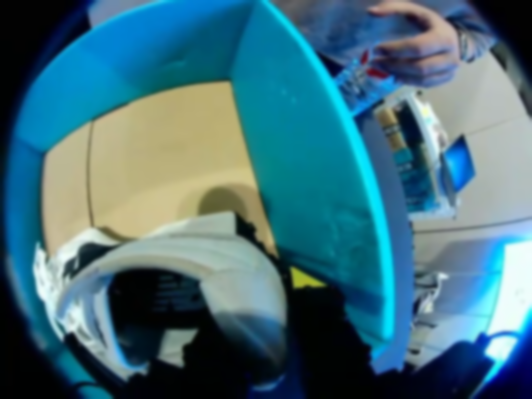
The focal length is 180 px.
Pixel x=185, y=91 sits 17 centimeters from the camera.
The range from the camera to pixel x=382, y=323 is 7 centimeters.
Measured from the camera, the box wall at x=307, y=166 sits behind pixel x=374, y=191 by 3 centimeters.
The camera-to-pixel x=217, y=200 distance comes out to 17 centimeters.
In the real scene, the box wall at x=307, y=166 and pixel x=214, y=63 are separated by 18 centimeters, point to point.
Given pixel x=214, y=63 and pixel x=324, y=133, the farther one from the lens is pixel x=214, y=63.
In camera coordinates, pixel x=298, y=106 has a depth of 9 centimeters.
